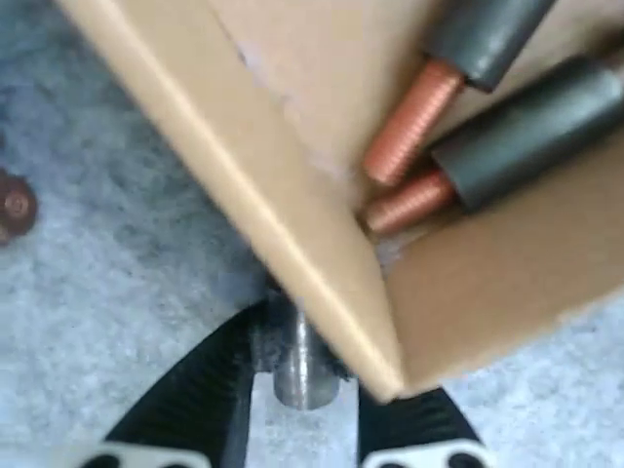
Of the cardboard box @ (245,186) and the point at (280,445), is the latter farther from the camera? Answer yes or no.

Yes

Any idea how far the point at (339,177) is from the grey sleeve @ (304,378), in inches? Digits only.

1.9

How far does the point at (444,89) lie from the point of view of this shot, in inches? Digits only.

3.2

